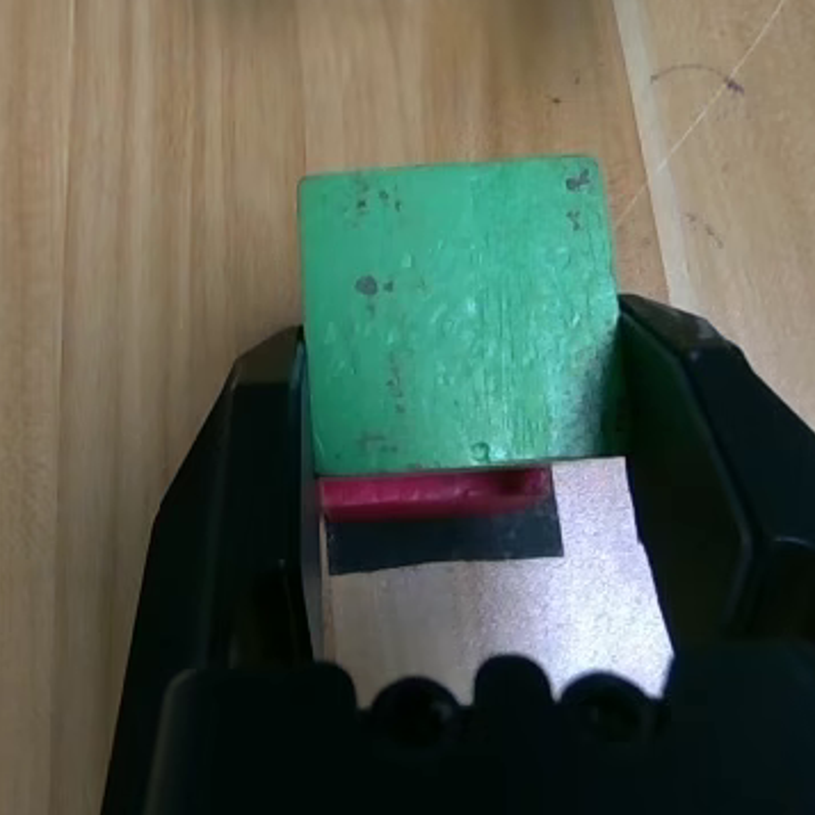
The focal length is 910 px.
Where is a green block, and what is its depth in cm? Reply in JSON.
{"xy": [457, 281], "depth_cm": 11.9}
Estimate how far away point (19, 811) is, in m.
0.175
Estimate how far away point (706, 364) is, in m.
0.101
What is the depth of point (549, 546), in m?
0.189
